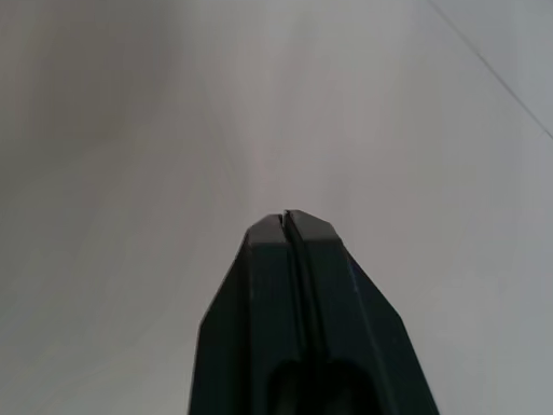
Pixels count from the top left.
Of pixel (457, 10) and pixel (258, 148), which has the smaller depth? pixel (258, 148)
Please identify which of pixel (453, 55) and pixel (262, 91) is nearest the camera. pixel (262, 91)
In terms of distance to the camera, which is greater: pixel (312, 96) or pixel (376, 305)? pixel (312, 96)
Depth estimate for pixel (180, 1), please. (in inches) 6.5 in
